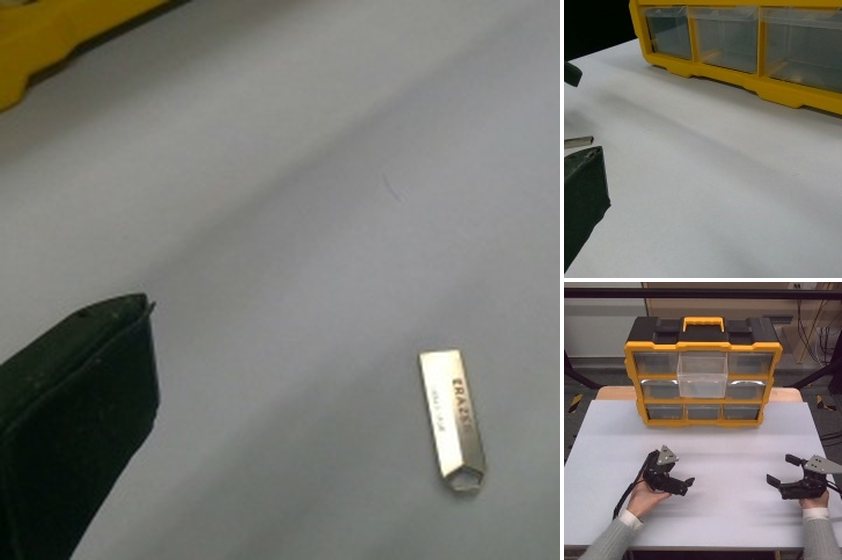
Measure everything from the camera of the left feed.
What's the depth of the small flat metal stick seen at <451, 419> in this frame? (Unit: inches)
About 5.4 in.
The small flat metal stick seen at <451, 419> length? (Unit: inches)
Around 1.5 in, longest side.
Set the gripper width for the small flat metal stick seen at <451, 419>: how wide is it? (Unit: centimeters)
Something like 1.2 cm.
